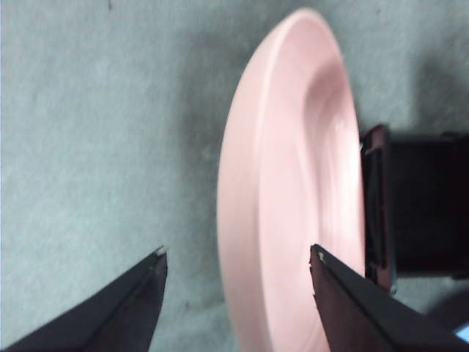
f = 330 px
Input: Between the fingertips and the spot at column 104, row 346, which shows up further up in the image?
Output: the fingertips
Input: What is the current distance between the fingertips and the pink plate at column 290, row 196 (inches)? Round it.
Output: 5
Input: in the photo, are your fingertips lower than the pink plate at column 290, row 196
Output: yes
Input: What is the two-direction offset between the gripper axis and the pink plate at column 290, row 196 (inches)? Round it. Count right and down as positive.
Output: (1, 1)
